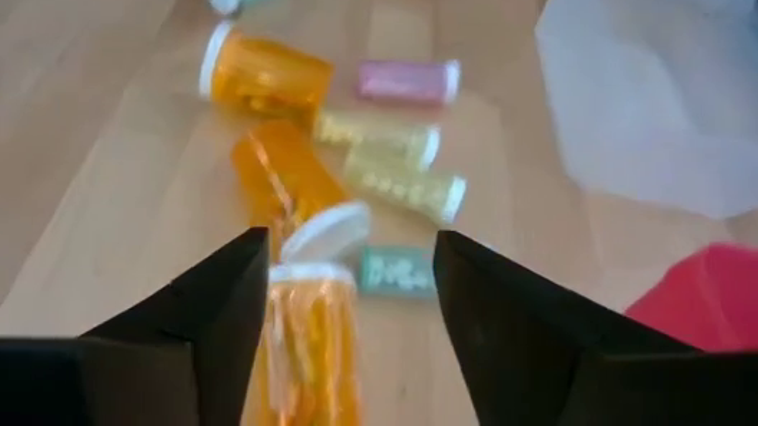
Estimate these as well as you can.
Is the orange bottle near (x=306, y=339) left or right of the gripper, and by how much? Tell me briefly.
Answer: 1.2 centimeters to the left, approximately.
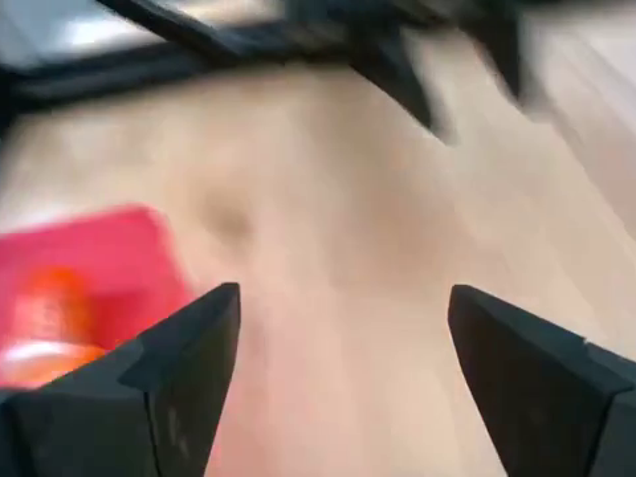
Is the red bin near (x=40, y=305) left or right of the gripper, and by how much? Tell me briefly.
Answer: 17.1 centimeters to the left, approximately.
